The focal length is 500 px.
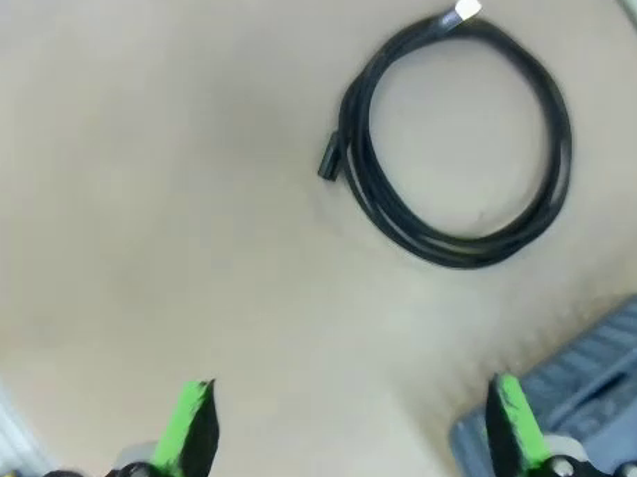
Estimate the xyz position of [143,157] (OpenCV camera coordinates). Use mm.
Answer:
(-124, -57, 338)

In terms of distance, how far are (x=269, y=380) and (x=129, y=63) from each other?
25.1cm

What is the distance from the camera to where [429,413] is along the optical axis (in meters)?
0.345

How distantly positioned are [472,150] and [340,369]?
17.9 cm

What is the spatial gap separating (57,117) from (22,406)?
23.5 centimetres

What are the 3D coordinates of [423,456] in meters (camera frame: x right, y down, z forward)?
(0.078, 0.164, 0.347)

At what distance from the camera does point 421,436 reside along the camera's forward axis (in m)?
0.346

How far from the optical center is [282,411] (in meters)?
0.346

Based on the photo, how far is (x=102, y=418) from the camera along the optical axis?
349 mm

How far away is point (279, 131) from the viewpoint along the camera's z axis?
336 millimetres

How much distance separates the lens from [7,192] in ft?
1.117

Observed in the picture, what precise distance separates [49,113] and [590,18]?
42.4 cm

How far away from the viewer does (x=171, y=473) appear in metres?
0.096

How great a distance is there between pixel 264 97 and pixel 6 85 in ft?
0.707

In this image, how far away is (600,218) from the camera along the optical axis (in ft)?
1.101

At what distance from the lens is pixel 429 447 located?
34.6 cm

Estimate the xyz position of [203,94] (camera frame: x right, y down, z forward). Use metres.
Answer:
(-0.081, -0.100, 0.335)

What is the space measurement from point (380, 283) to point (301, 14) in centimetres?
19.7
